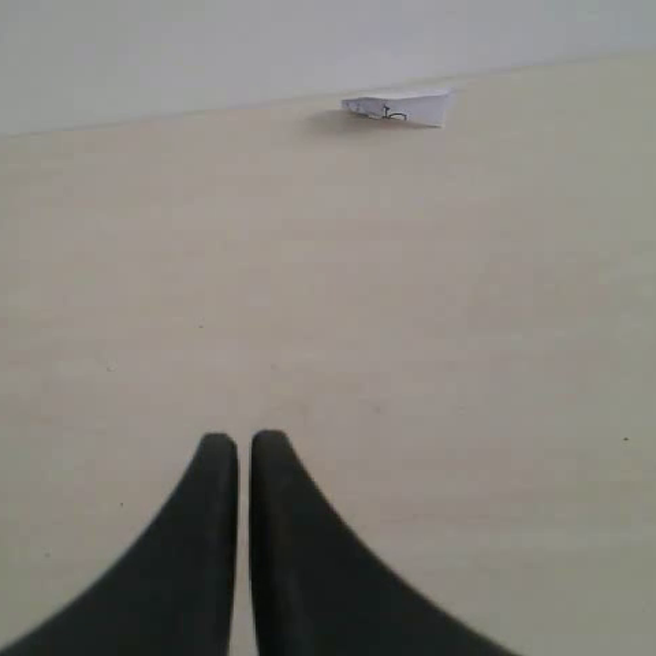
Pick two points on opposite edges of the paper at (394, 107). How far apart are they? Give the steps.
Real size ≈ 9.4 cm
Endpoints: (342, 107), (448, 107)
Size in the image = 448 − 342 = 106 px
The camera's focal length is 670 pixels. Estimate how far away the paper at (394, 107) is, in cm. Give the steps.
Distance from the camera = focal length × real size / size in the image = 670 × 9.4 / 106 = 59.4 cm
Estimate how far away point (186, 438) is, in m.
0.339
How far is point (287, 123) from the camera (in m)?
0.614
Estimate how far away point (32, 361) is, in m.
0.402
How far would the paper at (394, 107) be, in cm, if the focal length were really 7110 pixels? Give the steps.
Distance from the camera = focal length × real size / size in the image = 7110 × 9.4 / 106 = 630.5 cm
